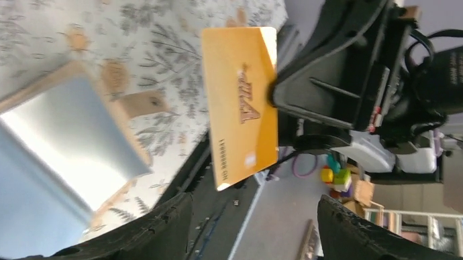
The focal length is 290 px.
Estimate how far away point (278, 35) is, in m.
0.560
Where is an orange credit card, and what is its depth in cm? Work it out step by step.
Location: (239, 104)
Endpoints: (238, 26), (243, 179)
Span in the image = √((243 − 238)² + (179 − 26)²) = 153 px
Physical span ≈ 8.3 cm
Distance = focal length × physical span / span in the image = 290 × 8.3 / 153 = 15.7 cm
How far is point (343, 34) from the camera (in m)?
0.200
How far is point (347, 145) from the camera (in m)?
0.391
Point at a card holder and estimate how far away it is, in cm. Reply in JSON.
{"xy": [58, 134], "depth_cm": 20.2}
